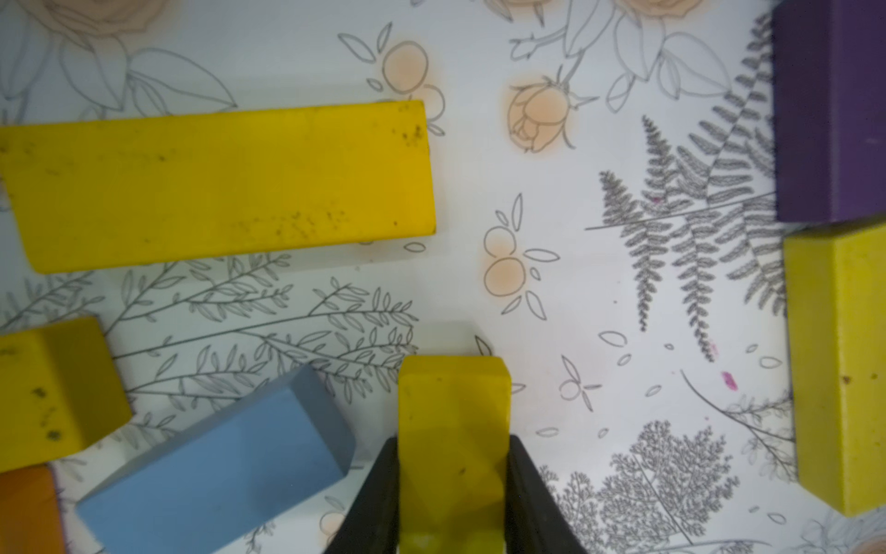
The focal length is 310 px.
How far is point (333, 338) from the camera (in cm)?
9.1
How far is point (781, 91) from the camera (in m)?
0.093
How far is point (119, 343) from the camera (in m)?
0.085
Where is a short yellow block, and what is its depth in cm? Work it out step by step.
Location: (452, 398)
Edge pixels: (399, 454), (507, 454)
Apparent span = 507 - 399 = 108 px
Actual span ~ 2.8 cm
Depth = focal length * actual span / apparent span = 310 * 2.8 / 108 = 8.0 cm
